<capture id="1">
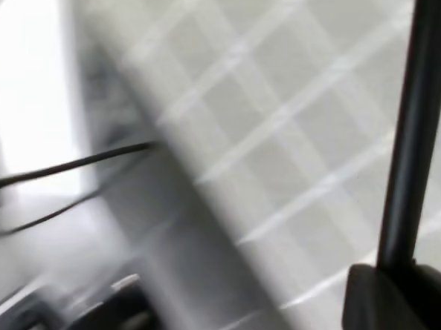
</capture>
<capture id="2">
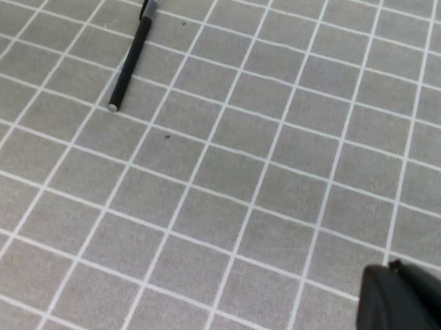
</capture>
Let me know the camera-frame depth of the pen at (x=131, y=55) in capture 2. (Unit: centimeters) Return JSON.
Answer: {"answer_cm": 38.3}
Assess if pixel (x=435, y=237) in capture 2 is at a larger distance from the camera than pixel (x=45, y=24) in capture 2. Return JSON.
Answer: {"answer": false}
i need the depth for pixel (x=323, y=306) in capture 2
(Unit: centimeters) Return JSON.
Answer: {"answer_cm": 29.4}
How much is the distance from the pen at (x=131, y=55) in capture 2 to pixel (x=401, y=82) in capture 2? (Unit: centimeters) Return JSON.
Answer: {"answer_cm": 22.9}
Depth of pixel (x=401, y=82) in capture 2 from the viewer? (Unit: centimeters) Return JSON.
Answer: {"answer_cm": 39.4}
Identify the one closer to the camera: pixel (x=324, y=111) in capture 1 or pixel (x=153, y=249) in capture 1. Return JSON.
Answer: {"answer": "pixel (x=324, y=111) in capture 1"}
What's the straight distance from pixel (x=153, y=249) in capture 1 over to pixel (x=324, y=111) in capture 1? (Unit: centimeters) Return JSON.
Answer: {"answer_cm": 25.1}
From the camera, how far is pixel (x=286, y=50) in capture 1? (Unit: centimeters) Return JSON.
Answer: {"answer_cm": 26.2}
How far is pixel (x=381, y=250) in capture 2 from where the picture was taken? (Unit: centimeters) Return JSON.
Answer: {"answer_cm": 31.5}
